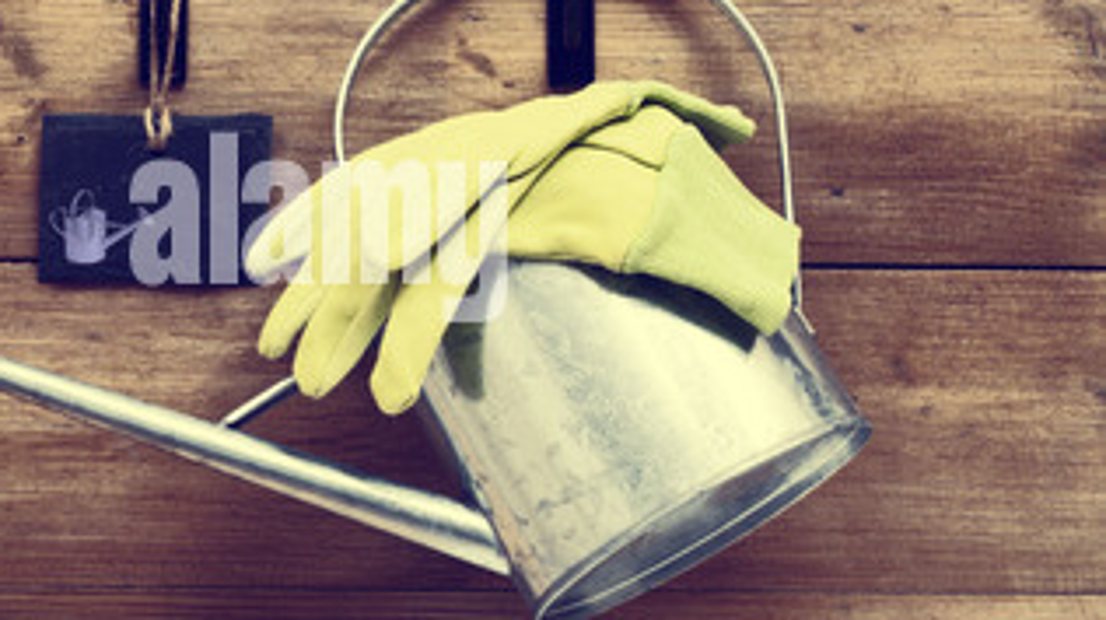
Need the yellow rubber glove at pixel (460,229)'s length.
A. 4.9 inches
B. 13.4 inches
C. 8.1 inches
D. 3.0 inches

C. 8.1 inches

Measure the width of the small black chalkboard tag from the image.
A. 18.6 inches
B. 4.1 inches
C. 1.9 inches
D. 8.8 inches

B. 4.1 inches

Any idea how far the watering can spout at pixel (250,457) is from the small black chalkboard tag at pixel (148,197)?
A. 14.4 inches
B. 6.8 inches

B. 6.8 inches

